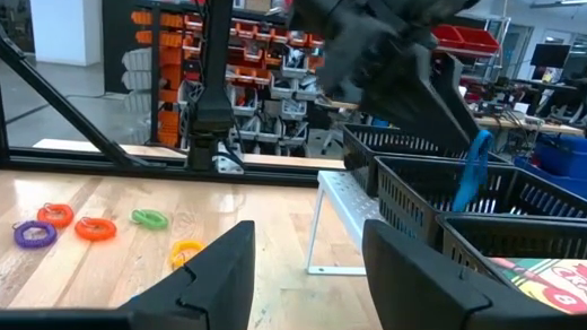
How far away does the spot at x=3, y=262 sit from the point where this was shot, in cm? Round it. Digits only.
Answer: 40
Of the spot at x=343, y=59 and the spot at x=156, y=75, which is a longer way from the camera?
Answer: spot at x=156, y=75
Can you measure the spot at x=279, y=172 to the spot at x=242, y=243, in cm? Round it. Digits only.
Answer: 66
